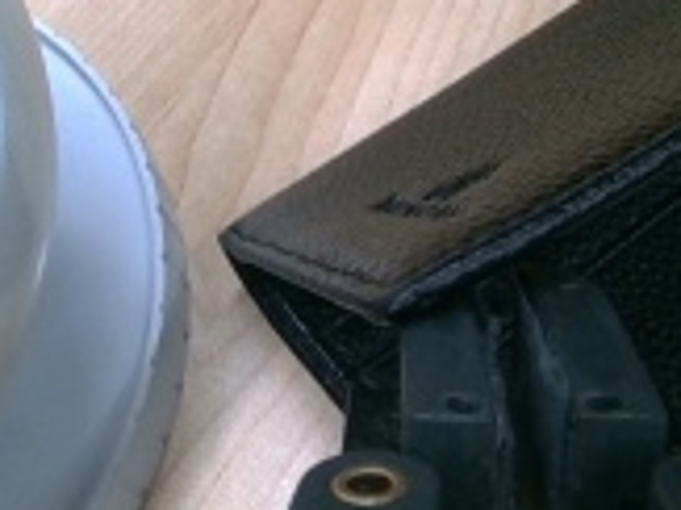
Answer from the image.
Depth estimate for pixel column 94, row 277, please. 6.5 in
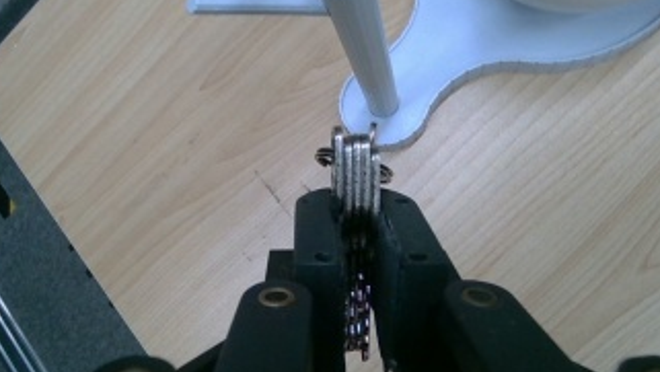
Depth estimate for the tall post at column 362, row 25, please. 7.1 in
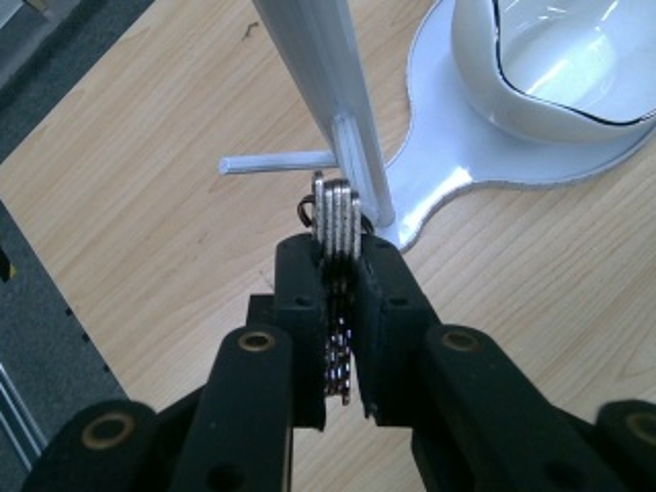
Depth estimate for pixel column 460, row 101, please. 12.5 in
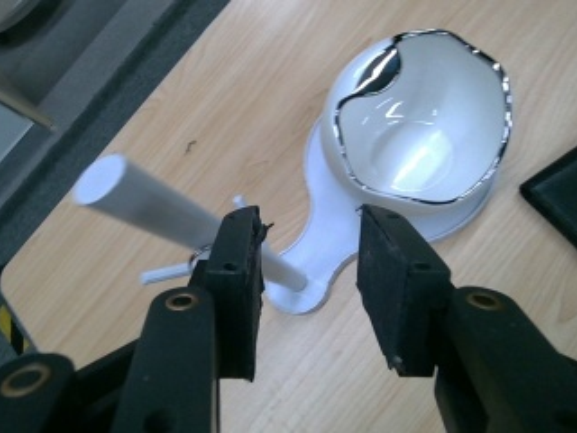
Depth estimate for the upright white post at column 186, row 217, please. 6.1 in
